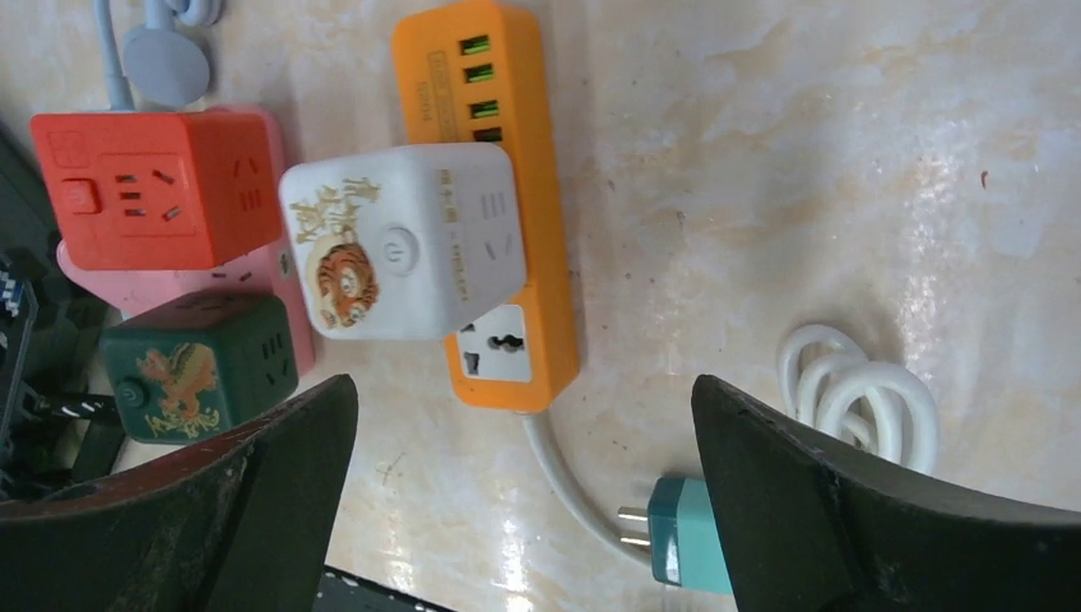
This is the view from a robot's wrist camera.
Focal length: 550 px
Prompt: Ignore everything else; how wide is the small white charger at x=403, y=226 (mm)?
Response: It's about 75mm across.

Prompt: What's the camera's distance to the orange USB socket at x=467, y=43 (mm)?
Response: Approximately 197mm.

